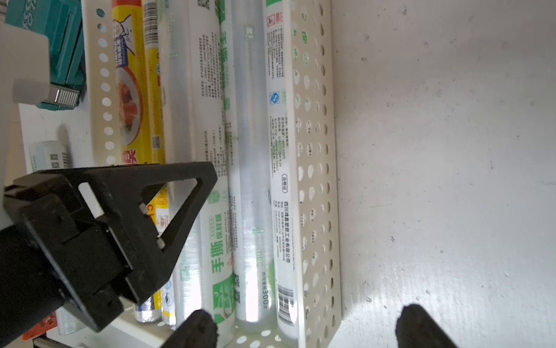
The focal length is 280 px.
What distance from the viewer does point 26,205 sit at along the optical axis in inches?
5.48

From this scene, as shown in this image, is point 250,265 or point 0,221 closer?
point 0,221

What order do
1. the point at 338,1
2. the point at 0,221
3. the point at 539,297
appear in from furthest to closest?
the point at 338,1 > the point at 539,297 > the point at 0,221

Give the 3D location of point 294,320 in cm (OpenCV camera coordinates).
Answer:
(1.4, 10.7, 21.8)

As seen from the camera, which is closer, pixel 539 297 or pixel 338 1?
pixel 539 297

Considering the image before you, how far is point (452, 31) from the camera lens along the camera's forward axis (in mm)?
183

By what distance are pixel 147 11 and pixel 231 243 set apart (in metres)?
0.206

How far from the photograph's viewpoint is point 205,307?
23.0 centimetres

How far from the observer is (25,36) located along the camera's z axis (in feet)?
0.495

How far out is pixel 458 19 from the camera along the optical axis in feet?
0.591

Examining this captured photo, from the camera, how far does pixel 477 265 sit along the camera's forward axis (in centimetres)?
18.5

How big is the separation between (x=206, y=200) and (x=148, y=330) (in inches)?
5.90

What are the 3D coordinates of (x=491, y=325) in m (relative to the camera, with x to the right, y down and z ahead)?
(0.148, 0.098, 0.183)

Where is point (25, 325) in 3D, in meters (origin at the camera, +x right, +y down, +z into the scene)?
(-0.124, 0.070, 0.147)

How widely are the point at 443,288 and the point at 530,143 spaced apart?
0.110m

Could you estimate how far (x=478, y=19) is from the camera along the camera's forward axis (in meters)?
0.174

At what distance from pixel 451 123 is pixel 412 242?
0.286 ft

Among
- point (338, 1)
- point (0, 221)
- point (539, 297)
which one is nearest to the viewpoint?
point (0, 221)

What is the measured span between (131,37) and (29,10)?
0.991 ft

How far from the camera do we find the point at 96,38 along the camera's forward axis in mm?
315

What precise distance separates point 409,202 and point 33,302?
0.234m

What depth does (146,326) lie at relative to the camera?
11.25 inches
